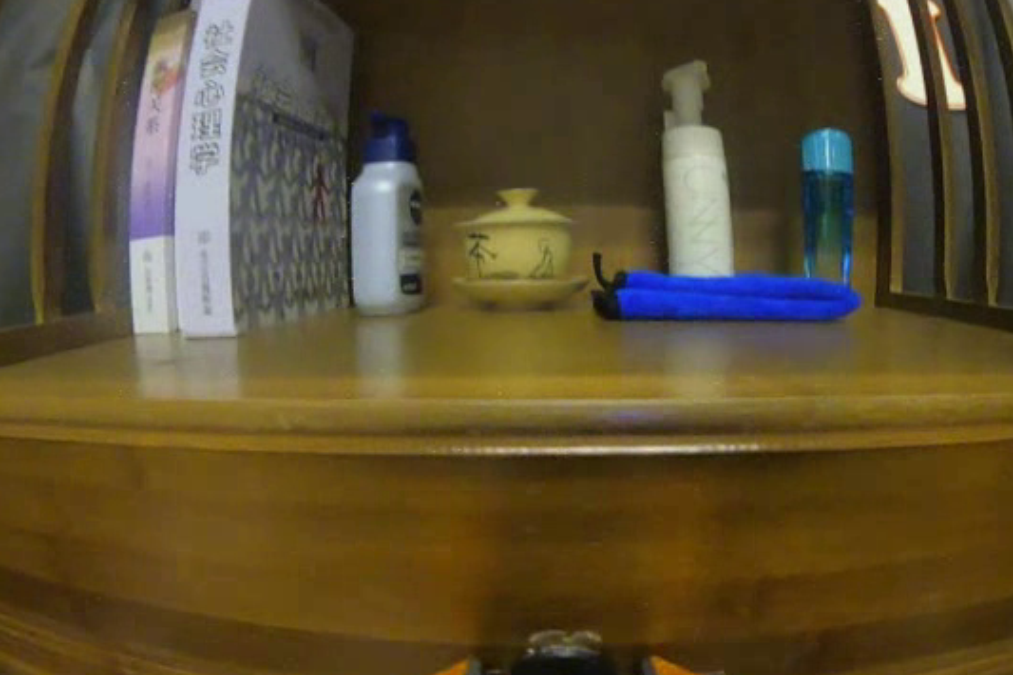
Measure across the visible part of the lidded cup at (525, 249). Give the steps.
Actual size ≈ 6.7 cm
Opposite edges: (460, 249), (573, 249)
Size in the image = 573 - 460 = 113 px
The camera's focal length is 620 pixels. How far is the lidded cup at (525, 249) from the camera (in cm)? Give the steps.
Distance from the camera = focal length * actual size / size in the image = 620 * 6.7 / 113 = 36.8 cm
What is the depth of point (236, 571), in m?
0.14
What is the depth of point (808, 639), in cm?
14.4
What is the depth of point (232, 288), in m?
0.27
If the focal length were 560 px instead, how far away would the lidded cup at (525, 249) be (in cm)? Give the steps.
Distance from the camera = focal length * actual size / size in the image = 560 * 6.7 / 113 = 33.2 cm
